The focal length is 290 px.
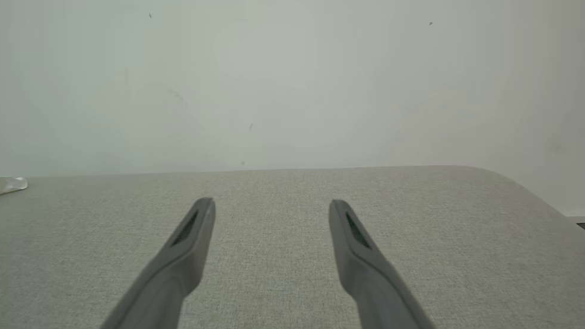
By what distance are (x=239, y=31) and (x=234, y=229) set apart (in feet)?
1.44

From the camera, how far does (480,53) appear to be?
595 mm

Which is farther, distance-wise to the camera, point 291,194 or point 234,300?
point 291,194

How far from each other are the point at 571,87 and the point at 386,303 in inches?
32.20

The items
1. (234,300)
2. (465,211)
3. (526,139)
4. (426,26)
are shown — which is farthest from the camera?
(526,139)

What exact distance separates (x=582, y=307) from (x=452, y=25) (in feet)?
1.71

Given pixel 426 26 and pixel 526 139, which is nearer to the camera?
pixel 426 26

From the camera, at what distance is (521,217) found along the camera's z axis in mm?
329

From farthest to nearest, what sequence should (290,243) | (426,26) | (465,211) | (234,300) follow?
(426,26) > (465,211) > (290,243) > (234,300)

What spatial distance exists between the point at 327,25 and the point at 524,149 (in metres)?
0.53

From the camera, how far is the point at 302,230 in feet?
0.96

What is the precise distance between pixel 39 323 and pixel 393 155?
0.66 m

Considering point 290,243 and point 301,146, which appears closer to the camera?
point 290,243

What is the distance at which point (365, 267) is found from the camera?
78 millimetres

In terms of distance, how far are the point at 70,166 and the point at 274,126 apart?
0.54 meters

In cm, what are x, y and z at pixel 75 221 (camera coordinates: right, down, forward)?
(-23.8, 6.3, 30.2)

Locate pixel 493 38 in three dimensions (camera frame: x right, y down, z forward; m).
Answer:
(0.394, -0.246, 0.583)

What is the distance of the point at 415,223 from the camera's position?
30.9 centimetres

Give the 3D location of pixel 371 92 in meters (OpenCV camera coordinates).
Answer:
(0.167, -0.152, 0.628)

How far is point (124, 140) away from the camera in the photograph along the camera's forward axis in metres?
0.68

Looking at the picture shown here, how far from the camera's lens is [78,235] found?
0.28 metres

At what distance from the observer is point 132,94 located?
0.63 m

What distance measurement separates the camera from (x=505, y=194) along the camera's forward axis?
377mm
